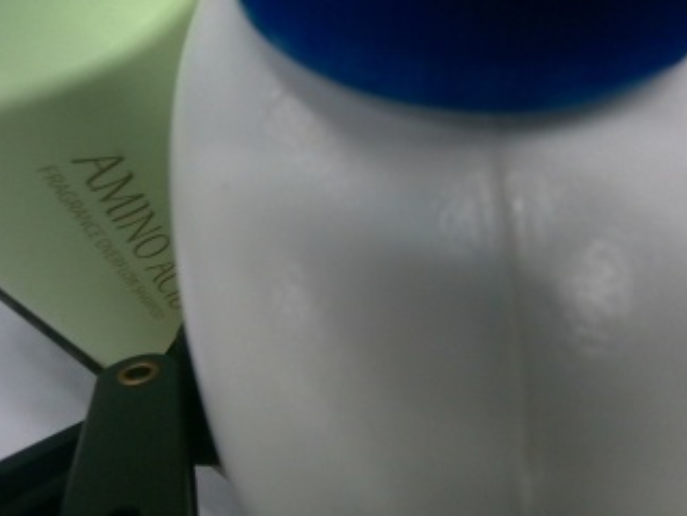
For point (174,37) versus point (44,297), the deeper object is point (44,297).
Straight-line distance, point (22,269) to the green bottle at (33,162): 3.5 cm.
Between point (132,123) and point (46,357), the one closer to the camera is point (132,123).
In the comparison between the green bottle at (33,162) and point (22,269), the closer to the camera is the green bottle at (33,162).
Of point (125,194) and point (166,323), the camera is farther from point (166,323).
